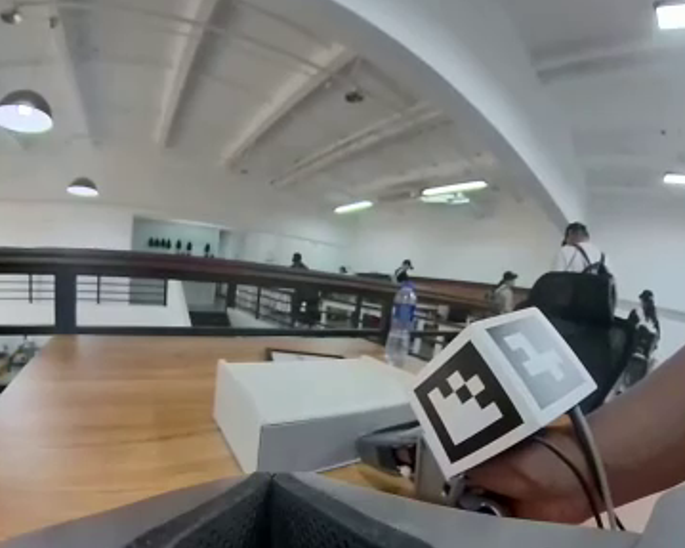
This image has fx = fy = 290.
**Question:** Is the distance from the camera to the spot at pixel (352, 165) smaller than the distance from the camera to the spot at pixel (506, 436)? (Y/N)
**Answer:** N

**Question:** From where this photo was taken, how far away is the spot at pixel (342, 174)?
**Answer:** Somewhere near 6.18 m.

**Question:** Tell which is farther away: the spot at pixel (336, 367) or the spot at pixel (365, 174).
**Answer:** The farther one is the spot at pixel (365, 174).

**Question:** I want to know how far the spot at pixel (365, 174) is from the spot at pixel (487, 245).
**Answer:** roughly 2.72 m

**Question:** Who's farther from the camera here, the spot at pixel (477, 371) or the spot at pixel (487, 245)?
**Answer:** The spot at pixel (487, 245).

